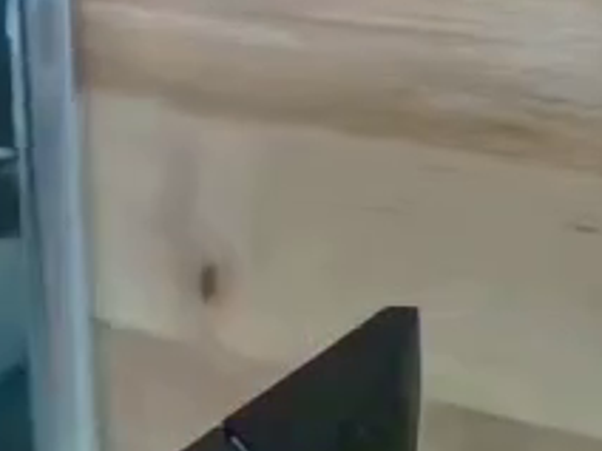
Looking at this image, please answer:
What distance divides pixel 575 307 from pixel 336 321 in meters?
0.030

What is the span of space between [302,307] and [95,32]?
4.2 centimetres

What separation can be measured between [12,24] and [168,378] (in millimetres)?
49

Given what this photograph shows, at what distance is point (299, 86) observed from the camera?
4.37 inches

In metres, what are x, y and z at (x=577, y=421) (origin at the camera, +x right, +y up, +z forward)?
(0.034, -0.024, 0.109)

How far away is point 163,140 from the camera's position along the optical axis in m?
0.121

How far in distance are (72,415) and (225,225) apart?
0.037 meters

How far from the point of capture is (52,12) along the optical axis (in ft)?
0.399

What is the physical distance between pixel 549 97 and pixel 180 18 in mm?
45

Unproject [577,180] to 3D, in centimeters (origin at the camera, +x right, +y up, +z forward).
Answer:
(3.1, 0.5, 10.0)

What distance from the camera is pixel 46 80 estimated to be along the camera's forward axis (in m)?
0.125

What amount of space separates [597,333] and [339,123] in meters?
0.039

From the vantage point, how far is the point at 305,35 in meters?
0.109

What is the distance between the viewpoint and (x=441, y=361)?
0.114 m

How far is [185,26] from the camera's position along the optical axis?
0.378 feet

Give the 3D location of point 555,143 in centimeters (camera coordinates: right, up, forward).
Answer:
(2.8, 0.9, 10.0)

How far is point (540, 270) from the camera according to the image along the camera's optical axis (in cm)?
10.5

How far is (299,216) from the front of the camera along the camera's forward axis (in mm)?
115
